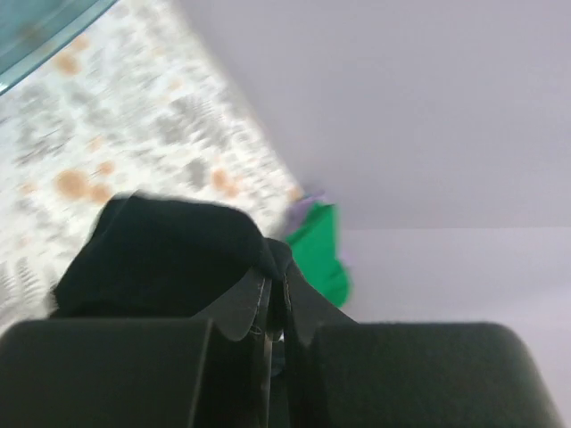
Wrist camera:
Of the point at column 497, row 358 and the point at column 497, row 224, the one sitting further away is the point at column 497, row 224.
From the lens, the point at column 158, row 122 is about 590mm away.
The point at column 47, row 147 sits 443mm from the camera.
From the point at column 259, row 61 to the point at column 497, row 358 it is 742mm.
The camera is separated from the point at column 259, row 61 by 697mm.
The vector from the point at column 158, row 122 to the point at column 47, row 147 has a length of 188mm.
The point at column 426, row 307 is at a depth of 898mm.
